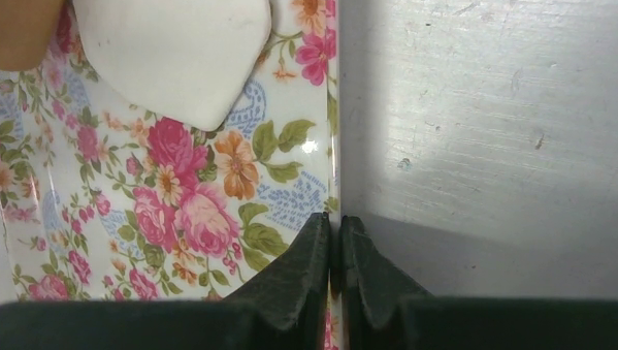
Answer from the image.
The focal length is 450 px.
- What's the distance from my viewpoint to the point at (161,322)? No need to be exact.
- 3 cm, roughly.
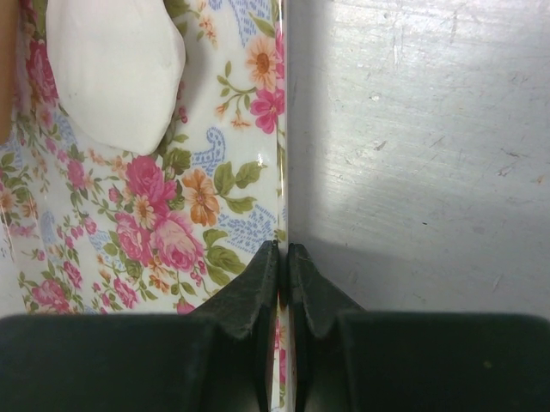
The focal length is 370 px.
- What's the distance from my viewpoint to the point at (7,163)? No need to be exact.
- 24 cm, roughly.
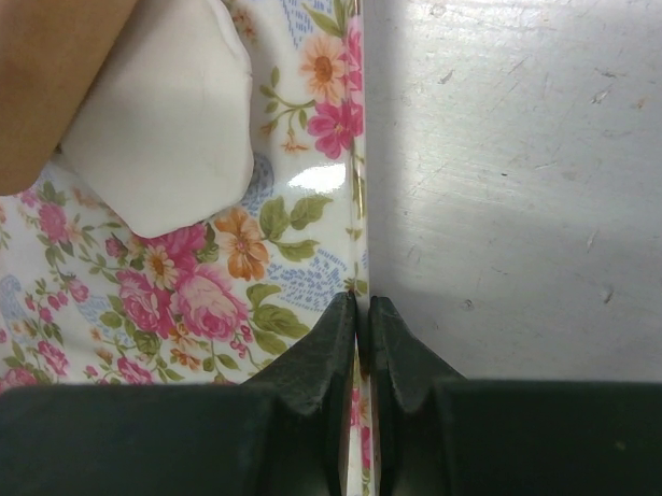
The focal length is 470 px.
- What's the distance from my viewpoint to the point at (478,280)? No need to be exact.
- 13 cm, roughly.
